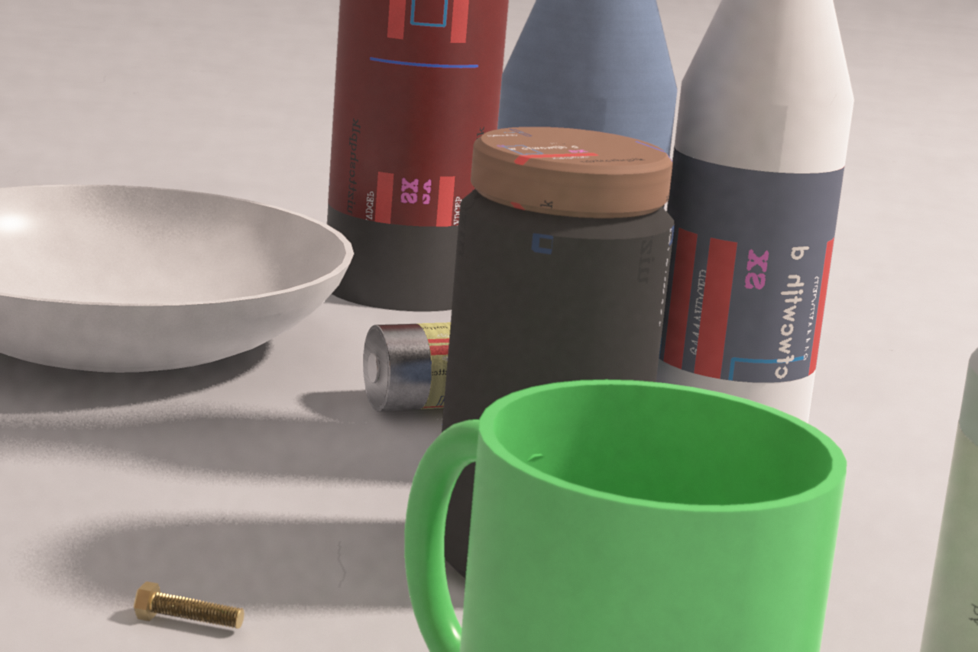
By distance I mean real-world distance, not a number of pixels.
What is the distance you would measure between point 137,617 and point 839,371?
1.258 feet

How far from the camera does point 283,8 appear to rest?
5.926ft

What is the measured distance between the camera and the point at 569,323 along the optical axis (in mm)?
516

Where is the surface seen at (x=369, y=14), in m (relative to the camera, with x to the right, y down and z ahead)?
(-0.052, -0.136, 0.796)

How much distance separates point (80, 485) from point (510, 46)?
1139mm

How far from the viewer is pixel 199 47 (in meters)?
1.521

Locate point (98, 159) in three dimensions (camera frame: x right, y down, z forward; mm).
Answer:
(-231, -98, 1076)

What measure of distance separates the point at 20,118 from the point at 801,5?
0.695m

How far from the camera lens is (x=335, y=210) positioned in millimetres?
834

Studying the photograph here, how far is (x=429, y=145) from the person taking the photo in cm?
80.6

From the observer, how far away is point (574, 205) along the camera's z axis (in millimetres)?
508

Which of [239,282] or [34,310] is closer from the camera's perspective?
[34,310]

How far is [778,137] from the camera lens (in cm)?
61.2

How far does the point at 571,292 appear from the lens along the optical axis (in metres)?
0.513

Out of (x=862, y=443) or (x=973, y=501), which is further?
(x=862, y=443)

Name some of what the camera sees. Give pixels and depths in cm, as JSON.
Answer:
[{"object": "bolt", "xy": [183, 608], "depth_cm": 50.8}]

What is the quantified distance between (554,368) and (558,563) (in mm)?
159
